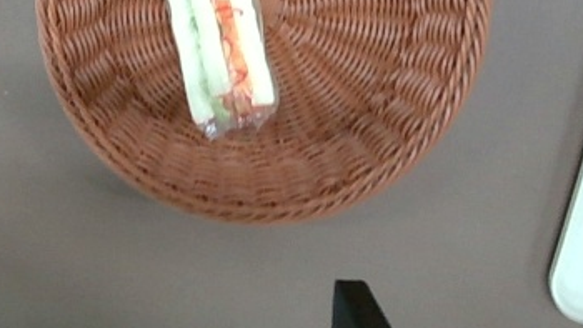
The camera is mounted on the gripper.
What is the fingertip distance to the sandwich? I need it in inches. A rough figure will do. 9
